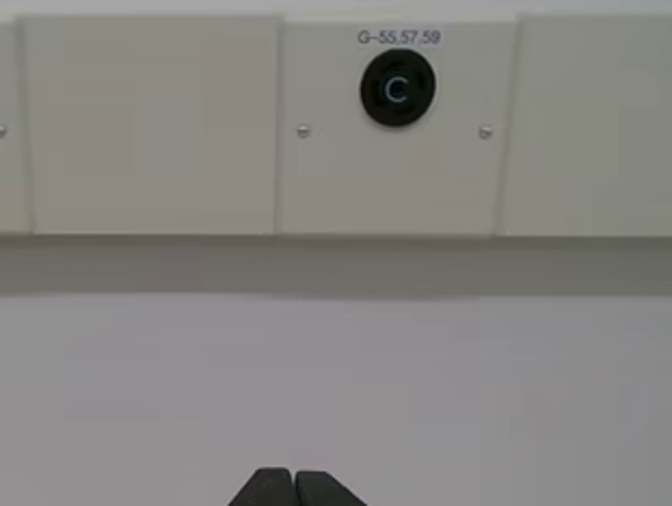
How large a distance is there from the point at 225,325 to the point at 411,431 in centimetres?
15.0

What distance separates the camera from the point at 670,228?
52.4 cm

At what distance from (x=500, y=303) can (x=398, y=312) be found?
0.07 metres

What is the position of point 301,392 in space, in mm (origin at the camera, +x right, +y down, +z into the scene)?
(-24, 96, 572)

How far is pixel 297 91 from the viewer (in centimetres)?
47.5

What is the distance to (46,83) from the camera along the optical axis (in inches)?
18.02

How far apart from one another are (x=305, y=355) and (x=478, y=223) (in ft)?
0.47

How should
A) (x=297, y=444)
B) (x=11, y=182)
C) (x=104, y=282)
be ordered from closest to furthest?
(x=11, y=182)
(x=104, y=282)
(x=297, y=444)

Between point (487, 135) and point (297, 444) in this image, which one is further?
point (297, 444)

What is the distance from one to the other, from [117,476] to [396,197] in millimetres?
275

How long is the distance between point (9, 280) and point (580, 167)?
1.172 feet

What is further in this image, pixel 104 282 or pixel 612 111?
pixel 104 282

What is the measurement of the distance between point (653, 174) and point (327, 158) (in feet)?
0.61

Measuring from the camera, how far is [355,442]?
584 millimetres

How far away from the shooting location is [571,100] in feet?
1.63

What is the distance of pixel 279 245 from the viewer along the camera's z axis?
547 mm

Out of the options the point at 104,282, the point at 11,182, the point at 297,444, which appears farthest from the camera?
the point at 297,444

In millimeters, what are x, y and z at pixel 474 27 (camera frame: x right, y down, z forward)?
(72, -119, 477)

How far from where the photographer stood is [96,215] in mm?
482

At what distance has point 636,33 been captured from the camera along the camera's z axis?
491 mm

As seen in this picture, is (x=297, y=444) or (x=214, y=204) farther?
(x=297, y=444)

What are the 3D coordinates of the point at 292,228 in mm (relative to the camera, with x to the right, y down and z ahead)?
(-26, -14, 497)

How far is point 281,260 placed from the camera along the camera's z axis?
1.804 feet
